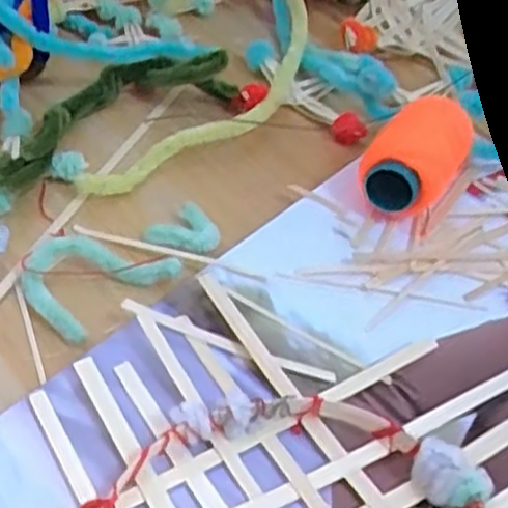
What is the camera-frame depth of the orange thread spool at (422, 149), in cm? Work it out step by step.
Edge pixels: (457, 101), (377, 210)
True size across the line of sight ≈ 5.0 cm
Apparent size = √((457 − 377)² + (210 − 101)²) = 135 px
Focal length ≈ 780 px
Distance from the camera = focal length × true size ÷ apparent size = 780 × 5.0 ÷ 135 = 28.9 cm
